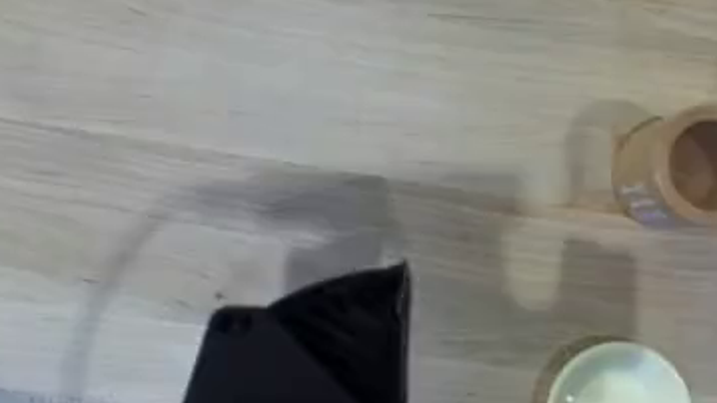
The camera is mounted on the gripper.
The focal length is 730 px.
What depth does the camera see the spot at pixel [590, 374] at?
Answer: 37.9 cm.
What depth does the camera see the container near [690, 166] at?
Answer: 37.7 cm.
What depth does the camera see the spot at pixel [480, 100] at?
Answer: 39.4 cm.
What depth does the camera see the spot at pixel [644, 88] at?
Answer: 39.5 cm.
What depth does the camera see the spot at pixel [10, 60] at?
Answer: 39.4 cm.
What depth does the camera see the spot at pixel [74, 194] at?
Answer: 39.1 cm.
